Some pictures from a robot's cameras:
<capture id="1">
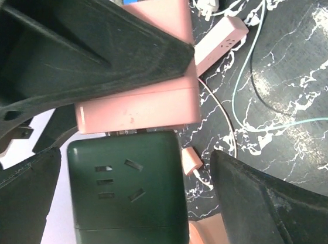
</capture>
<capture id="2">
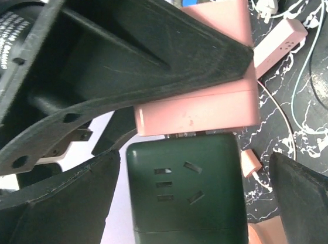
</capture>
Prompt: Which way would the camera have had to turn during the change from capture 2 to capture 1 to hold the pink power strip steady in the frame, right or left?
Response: left

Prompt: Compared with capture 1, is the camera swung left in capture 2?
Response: yes

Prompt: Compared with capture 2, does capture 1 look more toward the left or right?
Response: right

